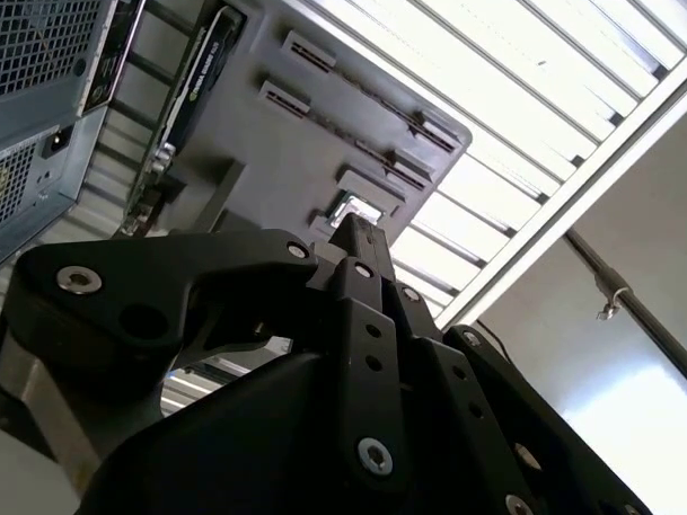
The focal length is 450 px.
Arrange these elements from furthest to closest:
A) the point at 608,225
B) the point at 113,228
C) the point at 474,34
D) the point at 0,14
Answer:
the point at 608,225 → the point at 113,228 → the point at 474,34 → the point at 0,14

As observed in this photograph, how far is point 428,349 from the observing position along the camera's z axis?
0.315 feet

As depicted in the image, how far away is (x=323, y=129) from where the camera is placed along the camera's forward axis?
13.43 inches

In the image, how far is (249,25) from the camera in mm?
281

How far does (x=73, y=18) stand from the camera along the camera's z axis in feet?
0.732

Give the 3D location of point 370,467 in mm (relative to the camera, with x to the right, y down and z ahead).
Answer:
(4, 28, 60)

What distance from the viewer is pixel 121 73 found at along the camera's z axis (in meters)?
0.327

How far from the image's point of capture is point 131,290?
73 millimetres

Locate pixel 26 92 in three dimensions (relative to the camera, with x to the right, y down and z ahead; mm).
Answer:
(-156, -81, 216)

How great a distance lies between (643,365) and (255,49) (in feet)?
6.086

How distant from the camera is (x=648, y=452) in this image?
1.937 m

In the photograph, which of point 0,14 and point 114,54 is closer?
point 0,14

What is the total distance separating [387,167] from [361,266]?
24.4 cm

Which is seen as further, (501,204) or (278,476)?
(501,204)

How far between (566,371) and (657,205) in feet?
2.260

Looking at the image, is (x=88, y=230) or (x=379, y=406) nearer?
(x=379, y=406)

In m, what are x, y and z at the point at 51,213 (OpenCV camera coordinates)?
(-0.229, -0.034, 0.344)

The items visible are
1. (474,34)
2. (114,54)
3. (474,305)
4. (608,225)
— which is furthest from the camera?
(608,225)

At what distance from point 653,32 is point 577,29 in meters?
0.055

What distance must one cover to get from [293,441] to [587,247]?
64.9 centimetres

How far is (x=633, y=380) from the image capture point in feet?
5.534

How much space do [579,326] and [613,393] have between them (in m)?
0.427

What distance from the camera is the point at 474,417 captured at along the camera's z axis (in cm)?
7.9
